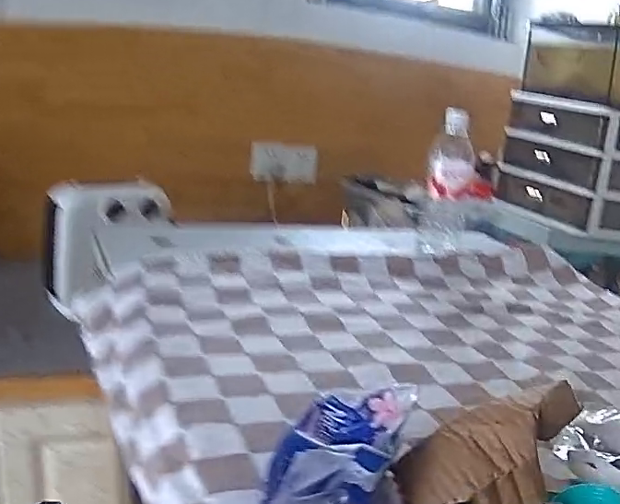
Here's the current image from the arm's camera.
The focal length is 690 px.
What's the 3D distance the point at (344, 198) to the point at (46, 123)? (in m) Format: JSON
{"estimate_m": 0.75}
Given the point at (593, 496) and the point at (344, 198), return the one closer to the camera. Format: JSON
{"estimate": "point at (593, 496)"}
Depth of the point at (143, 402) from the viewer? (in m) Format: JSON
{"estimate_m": 0.50}
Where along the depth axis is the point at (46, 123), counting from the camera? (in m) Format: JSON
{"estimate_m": 1.43}
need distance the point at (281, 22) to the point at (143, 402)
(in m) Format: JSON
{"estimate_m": 1.30}
